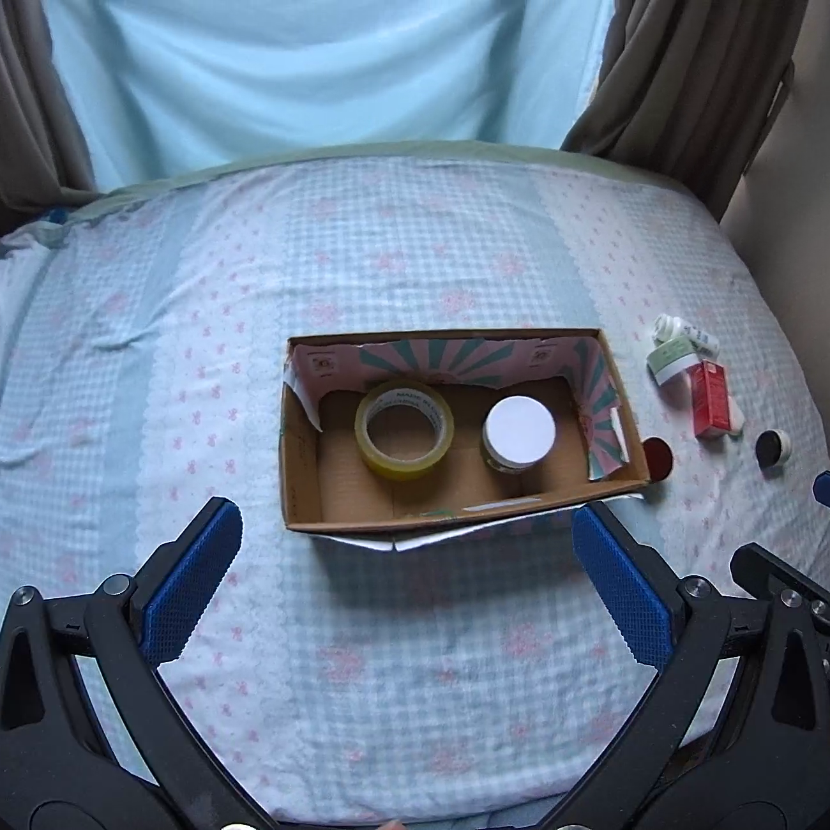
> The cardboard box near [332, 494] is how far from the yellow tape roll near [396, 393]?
Best guess: 12.0 centimetres.
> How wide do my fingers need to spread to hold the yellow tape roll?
I'd estimate 9.9 centimetres.
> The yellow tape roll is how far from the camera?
About 39.6 centimetres.
